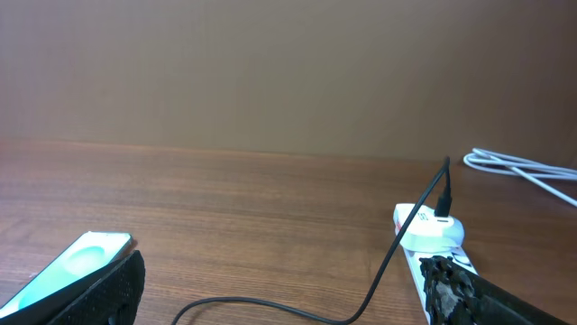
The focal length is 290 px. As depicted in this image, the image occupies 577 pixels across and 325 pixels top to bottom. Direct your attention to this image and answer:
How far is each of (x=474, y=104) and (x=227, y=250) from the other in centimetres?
53.9

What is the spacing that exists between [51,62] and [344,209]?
671mm

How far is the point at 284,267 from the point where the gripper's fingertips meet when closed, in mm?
265

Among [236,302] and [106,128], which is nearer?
[236,302]

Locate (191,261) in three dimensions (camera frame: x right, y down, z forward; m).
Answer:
(-0.113, 0.120, 0.349)

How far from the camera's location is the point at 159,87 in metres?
0.614

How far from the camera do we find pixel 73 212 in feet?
1.416

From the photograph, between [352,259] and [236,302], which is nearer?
[236,302]

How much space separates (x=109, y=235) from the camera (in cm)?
37.5

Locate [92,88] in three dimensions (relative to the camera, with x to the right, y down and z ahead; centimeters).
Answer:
(-41.9, -15.9, 62.9)

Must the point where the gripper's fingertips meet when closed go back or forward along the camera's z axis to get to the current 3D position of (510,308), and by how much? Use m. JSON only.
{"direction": "back", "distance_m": 0.033}

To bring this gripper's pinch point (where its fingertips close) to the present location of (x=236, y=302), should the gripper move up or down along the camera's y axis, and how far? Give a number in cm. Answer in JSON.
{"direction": "down", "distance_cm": 11.0}

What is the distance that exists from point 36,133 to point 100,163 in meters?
0.256

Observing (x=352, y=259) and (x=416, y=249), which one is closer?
(x=416, y=249)

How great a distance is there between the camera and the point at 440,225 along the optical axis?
33.2 cm

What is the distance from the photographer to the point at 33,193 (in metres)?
0.476

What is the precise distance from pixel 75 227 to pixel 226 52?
0.391 metres

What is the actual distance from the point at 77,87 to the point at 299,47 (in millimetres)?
490

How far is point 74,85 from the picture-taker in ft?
2.065

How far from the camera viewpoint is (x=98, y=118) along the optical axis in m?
0.658

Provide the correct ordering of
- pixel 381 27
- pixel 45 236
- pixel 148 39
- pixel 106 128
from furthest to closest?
1. pixel 106 128
2. pixel 148 39
3. pixel 381 27
4. pixel 45 236

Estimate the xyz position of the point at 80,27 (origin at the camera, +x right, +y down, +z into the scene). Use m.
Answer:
(-0.408, -0.267, 0.577)

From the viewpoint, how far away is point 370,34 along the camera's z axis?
0.535 m

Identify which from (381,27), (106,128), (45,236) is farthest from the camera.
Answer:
(106,128)

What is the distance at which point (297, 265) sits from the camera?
347 mm

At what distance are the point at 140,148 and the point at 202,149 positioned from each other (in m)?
0.141

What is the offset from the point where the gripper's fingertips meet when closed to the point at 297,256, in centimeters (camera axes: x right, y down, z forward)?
(1.5, 8.2, 26.5)
